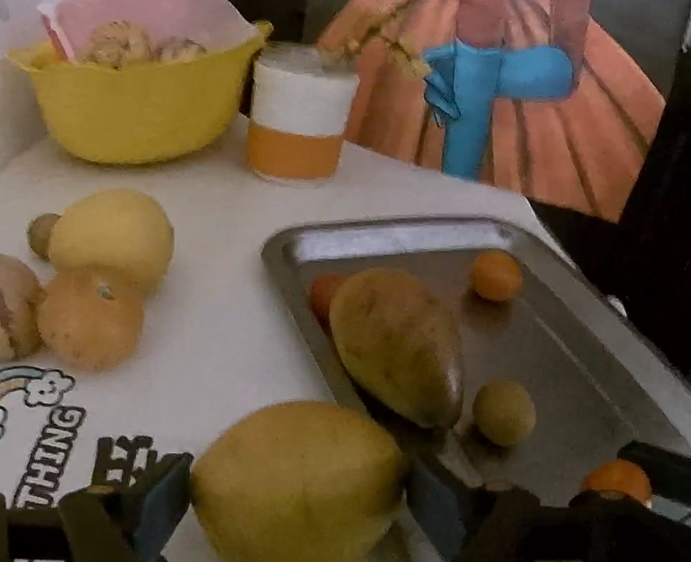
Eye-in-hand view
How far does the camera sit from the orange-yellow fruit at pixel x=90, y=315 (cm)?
Estimated at 18.9 centimetres.
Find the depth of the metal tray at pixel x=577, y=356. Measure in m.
Roughly 0.286 metres.
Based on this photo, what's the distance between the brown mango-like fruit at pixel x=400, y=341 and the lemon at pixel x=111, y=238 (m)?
Best guess: 0.135 metres.
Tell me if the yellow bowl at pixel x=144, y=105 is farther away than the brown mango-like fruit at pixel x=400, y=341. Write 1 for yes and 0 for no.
1
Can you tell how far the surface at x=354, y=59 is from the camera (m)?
About 0.382 metres.
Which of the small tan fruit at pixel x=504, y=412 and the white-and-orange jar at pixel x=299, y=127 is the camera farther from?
The white-and-orange jar.
